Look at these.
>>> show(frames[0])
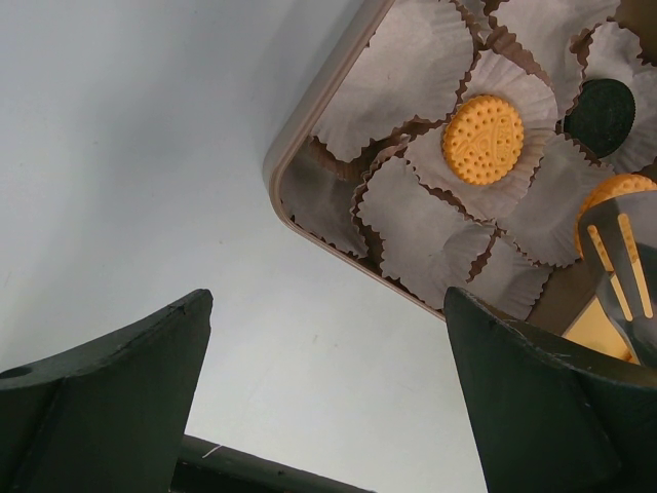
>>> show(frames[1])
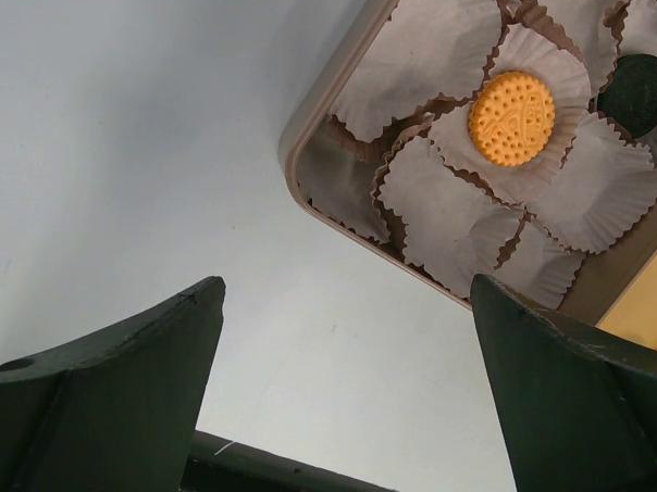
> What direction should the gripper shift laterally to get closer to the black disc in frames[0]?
right
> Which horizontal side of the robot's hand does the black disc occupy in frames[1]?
right
